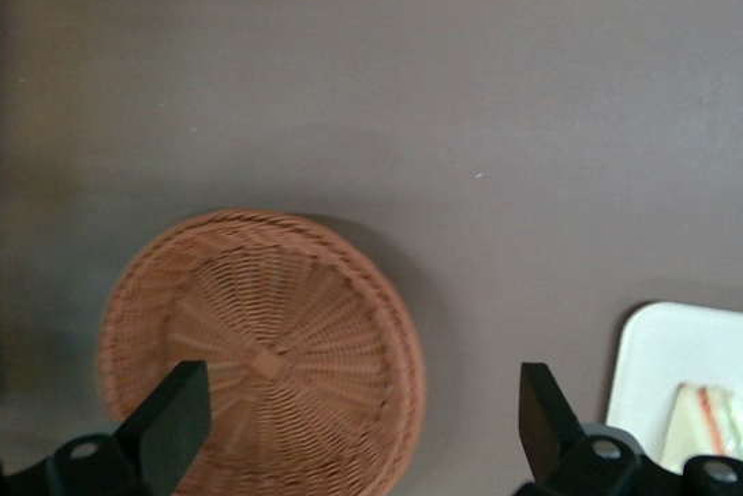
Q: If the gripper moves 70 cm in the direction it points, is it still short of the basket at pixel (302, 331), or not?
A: no
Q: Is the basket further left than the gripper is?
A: yes
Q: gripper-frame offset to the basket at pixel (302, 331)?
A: 8.1 cm left, 11.8 cm down, 29.9 cm forward
